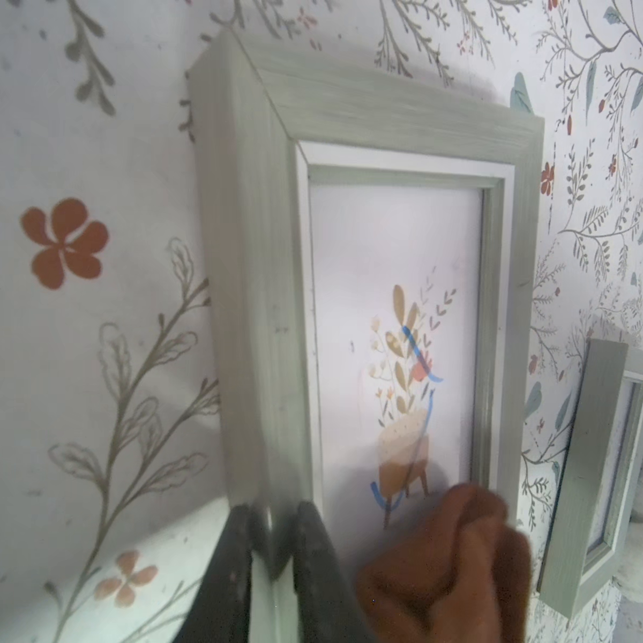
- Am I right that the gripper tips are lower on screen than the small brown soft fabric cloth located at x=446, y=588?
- No.
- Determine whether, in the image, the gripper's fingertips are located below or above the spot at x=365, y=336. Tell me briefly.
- In the image, the gripper's fingertips are below the spot at x=365, y=336.
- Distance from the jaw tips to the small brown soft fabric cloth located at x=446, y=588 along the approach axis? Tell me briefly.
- 0.3 inches from the fingertips.
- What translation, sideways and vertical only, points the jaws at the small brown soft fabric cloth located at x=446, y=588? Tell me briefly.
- Go 2.2 inches to the right and 1.7 inches down.
